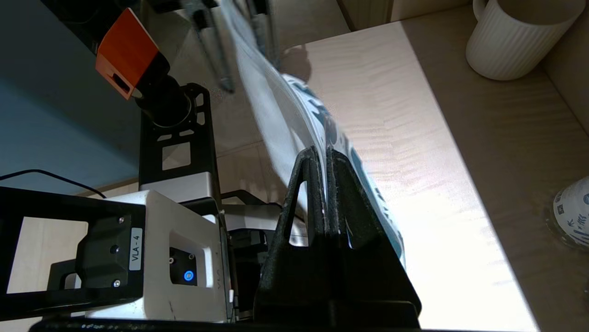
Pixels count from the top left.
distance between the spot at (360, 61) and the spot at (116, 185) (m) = 1.31
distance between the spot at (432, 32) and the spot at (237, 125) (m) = 1.05
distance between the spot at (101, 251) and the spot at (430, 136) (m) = 0.39
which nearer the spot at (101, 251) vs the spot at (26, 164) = spot at (101, 251)
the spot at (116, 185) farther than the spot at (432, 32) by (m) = 0.90
